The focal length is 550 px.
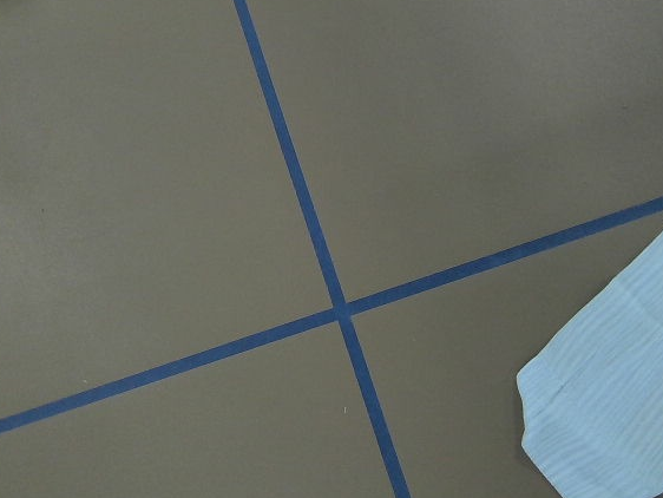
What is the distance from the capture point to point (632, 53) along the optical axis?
438 mm

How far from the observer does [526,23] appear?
1.486 feet

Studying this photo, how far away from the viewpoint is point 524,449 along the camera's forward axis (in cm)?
37.4

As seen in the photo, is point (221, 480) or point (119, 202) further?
point (119, 202)

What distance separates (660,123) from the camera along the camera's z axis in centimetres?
42.2

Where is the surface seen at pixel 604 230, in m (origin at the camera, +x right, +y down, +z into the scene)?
(0.201, -0.013, 0.407)

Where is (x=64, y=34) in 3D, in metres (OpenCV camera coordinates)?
(-0.242, -0.194, 0.493)

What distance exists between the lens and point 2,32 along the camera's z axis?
500 millimetres

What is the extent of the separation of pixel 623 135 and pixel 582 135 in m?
0.03

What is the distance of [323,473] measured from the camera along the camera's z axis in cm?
38.4

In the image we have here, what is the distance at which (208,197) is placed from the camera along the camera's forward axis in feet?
1.45

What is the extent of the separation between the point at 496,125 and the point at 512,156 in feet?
0.09

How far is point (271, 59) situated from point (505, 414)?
1.102 ft

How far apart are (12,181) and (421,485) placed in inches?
16.07

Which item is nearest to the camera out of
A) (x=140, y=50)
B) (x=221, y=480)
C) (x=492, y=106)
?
(x=221, y=480)

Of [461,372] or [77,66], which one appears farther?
[77,66]

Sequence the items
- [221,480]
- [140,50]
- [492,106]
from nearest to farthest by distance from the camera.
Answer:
[221,480] → [492,106] → [140,50]

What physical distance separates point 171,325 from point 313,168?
165 mm

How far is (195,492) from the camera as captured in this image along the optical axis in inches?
15.30

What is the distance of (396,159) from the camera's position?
43.5cm

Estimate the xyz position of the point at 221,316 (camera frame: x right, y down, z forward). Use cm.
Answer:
(-8.4, 5.2, 41.7)

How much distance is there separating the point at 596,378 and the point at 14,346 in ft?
1.42
